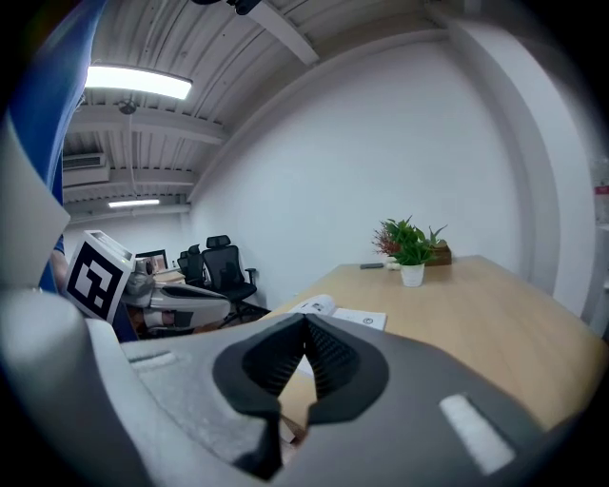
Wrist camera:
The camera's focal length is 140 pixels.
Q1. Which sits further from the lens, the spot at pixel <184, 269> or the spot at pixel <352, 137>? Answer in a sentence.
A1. When the spot at pixel <352, 137> and the spot at pixel <184, 269> are compared by camera distance, the farther is the spot at pixel <184, 269>.

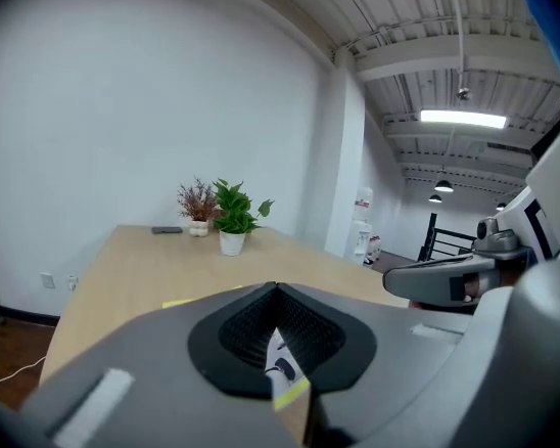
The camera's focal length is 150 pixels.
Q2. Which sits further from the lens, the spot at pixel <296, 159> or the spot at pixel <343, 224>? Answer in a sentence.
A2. When the spot at pixel <343, 224> and the spot at pixel <296, 159> are compared by camera distance, the farther is the spot at pixel <343, 224>.

